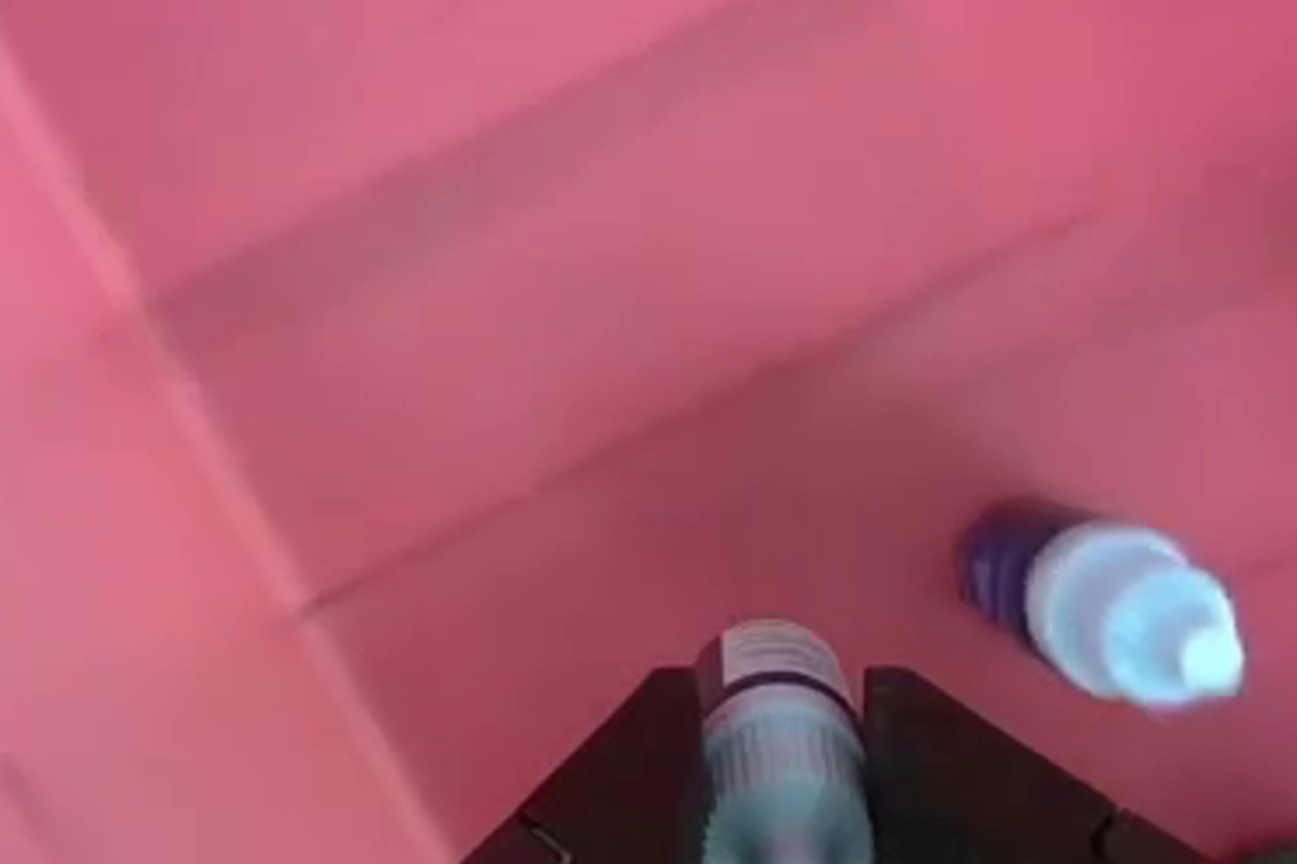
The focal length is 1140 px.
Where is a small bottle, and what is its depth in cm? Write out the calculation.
Location: (1085, 582)
Opposite edges: (1080, 688), (1123, 522)
Size in the image = sqrt((1123 - 1080)^2 + (688 - 522)^2) = 171 px
Actual size ≈ 1.9 cm
Depth = focal length * actual size / size in the image = 1140 * 1.9 / 171 = 12.7 cm
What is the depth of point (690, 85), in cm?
14.4
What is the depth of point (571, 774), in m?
0.08
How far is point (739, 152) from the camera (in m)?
0.15
